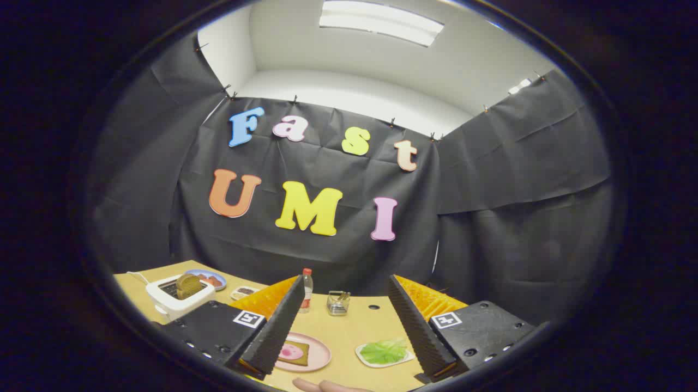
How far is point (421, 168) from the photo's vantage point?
1179mm

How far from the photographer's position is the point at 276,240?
87.1 cm

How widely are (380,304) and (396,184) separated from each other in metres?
0.84

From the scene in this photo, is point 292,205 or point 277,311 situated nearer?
point 277,311

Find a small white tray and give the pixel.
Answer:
[364,357]

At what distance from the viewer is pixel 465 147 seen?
967 millimetres

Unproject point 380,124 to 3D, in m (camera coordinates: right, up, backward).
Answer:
(0.201, 0.656, -1.228)

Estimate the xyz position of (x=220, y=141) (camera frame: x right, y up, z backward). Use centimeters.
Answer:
(-93.7, 46.5, -88.6)

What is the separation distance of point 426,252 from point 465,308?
1.09 metres

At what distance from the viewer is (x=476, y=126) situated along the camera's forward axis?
859mm

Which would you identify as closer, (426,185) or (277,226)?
(277,226)

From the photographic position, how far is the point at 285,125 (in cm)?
105.1

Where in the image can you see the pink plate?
[319, 354]

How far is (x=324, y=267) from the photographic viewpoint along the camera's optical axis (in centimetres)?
90.3

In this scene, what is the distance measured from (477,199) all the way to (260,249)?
1.25m

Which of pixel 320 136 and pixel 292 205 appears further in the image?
pixel 320 136

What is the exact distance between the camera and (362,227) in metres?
1.02

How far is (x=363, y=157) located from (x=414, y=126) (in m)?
0.65

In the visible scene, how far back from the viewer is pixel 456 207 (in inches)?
38.22

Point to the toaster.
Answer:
(177, 296)
